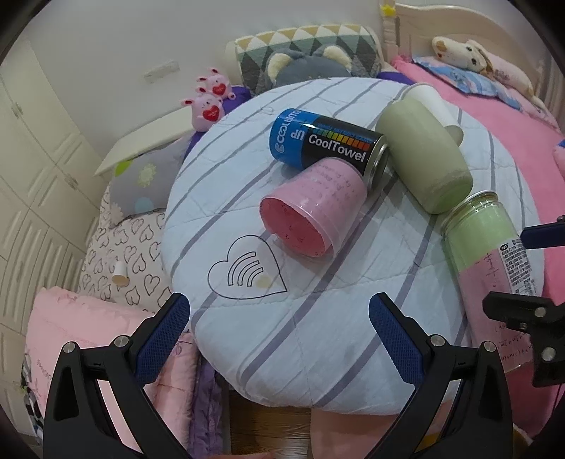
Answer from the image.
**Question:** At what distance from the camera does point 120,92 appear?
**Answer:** around 0.925m

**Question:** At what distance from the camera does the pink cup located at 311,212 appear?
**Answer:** around 0.139m

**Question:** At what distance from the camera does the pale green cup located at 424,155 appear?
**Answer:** around 0.148m

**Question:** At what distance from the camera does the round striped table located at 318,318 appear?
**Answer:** around 0.151m

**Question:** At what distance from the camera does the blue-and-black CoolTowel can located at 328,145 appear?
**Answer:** around 0.177m

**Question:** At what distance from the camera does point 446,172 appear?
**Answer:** around 0.134m

